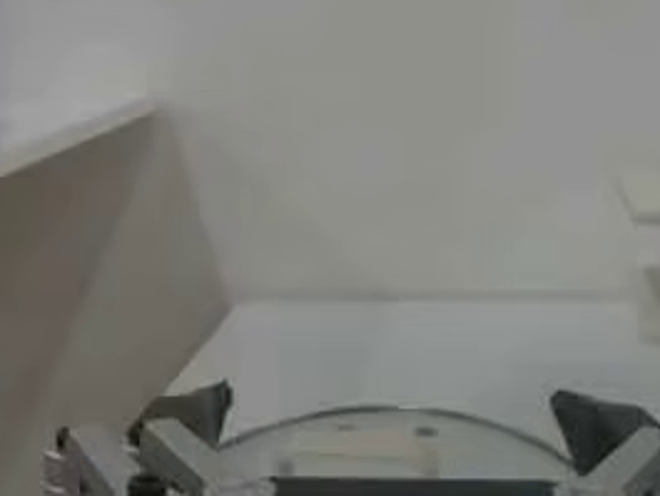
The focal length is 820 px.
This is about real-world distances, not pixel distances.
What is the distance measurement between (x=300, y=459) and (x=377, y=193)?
30.0cm

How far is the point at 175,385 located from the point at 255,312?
0.13m

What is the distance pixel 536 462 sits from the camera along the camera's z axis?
50.6 centimetres

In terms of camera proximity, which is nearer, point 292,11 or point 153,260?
point 292,11

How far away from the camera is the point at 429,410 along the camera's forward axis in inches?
22.45

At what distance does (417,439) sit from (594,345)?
19.6 cm

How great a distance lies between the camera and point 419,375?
2.047 feet

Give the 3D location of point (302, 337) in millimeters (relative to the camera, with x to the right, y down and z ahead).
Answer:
(-22, 75, 701)

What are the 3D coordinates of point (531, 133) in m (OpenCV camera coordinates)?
(0.178, -0.101, 0.713)

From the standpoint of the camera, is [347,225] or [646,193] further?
[347,225]

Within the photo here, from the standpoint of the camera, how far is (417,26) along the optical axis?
0.71m

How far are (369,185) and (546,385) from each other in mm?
255

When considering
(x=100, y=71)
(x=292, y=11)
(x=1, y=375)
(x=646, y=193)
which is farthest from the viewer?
(x=1, y=375)

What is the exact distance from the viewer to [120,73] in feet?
2.58

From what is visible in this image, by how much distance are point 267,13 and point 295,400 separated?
13.79 inches

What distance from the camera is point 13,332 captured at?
0.88m

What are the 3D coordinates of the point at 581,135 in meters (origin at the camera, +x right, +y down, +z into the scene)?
(0.220, -0.098, 0.705)

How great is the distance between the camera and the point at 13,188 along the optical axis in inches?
32.98

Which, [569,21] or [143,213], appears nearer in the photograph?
[569,21]

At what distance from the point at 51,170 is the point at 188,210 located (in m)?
0.15

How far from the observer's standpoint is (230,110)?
77.1 centimetres

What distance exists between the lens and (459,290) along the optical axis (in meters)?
0.76

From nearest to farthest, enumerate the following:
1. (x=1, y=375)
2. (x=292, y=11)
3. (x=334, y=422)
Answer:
(x=334, y=422) < (x=292, y=11) < (x=1, y=375)
